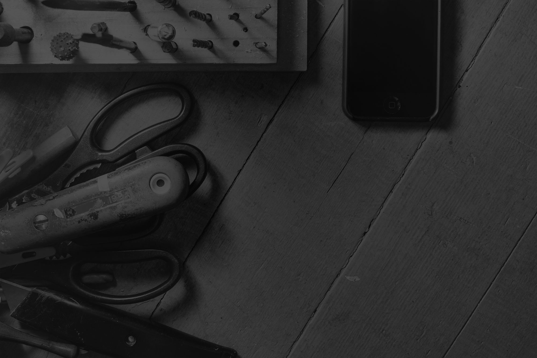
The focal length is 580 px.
For the black-handled scissors at pixel [120, 151], the width is 3.1 inches.
Along the camera's viewing axis, the peg at pixel [160, 32] is 13.0 inches out.
